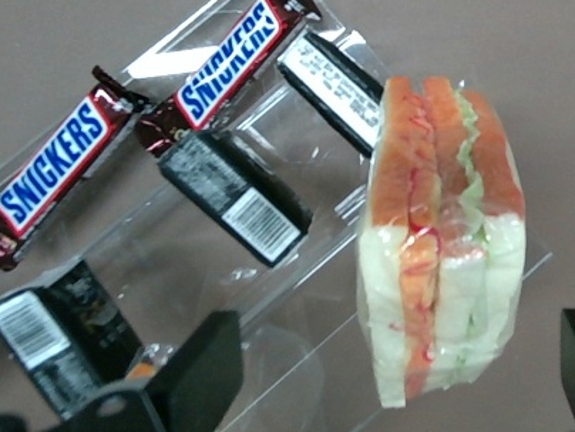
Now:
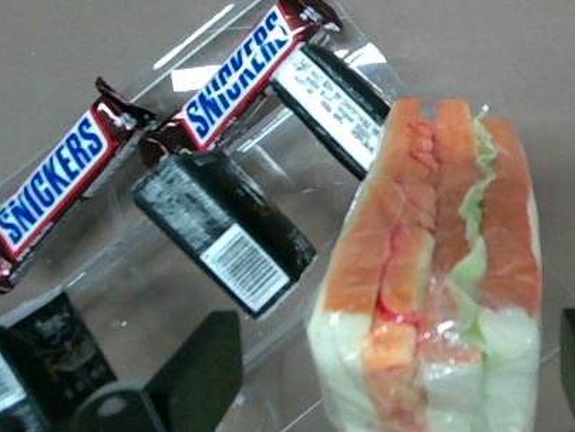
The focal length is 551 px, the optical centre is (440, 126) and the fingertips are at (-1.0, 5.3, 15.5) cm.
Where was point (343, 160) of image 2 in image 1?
[342, 130]
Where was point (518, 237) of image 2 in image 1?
[503, 173]
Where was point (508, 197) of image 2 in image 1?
[492, 147]
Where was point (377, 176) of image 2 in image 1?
[389, 135]
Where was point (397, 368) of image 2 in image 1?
[426, 266]
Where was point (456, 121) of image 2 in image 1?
[442, 93]
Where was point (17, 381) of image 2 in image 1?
[62, 332]
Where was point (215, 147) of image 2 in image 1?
[210, 127]
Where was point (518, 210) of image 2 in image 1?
[500, 156]
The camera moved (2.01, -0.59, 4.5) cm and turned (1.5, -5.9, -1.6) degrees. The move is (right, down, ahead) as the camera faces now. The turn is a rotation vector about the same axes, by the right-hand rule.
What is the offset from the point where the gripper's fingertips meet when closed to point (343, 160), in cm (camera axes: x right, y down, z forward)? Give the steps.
Match in image 1: (342, 130)
Lens distortion: small
Corrected for the turn = (342, 130) rotated by (-1.5, 5.9, 1.6) degrees = (399, 142)
Disparity in x = 399 - 343 = 56 px
Pixels from centre = 399 - 440 = -41 px
Depth = (focal length × move right - pixels from centre × move ahead) / disparity = (551 × 2.01 - (-41) × 4.5) / 56 = (1107.51 - (-184.5)) / 56 = 1292.01 / 56 = 23.1 cm
Right of the camera = (x - centre x) × depth / focal length = (343 - 440) × 23.1 / 551 = -4.1 cm
Down from the camera = (y - centre y) × depth / focal length = (160 - 126) × 23.1 / 551 = 1.4 cm
Offset = (right, down, depth) - fingertips = (-4.1, 1.4, 23.1) - (-1.0, 5.3, 15.5) = (-3.1, -3.9, 7.6) cm
Would closing now pinch that exact spot? no
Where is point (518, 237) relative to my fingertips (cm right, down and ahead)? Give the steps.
Match in image 1: (503, 173)
Lens distortion: small
Corrected for the turn = (503, 173) rotated by (-1.5, 5.9, 1.6) degrees = (560, 191)
Disparity in y = 191 - 237 = -46 px
Pixels from centre = 191 - 126 = 65 px
Depth = (focal length × move down - pixels from centre × move ahead) / disparity = (551 × (-0.59) - 65 × 4.5) / (-46) = (-325.09 - 292.5) / (-46) = -617.59 / (-46) = 13.4 cm
Right of the camera = (x - centre x) × depth / focal length = (518 - 440) × 13.4 / 551 = 1.9 cm
Down from the camera = (y - centre y) × depth / focal length = (237 - 126) × 13.4 / 551 = 2.7 cm
Offset = (right, down, depth) - fingertips = (1.9, 2.7, 13.4) - (-1.0, 5.3, 15.5) = (2.9, -2.6, -2.1) cm
Would closing now pinch that exact spot? no
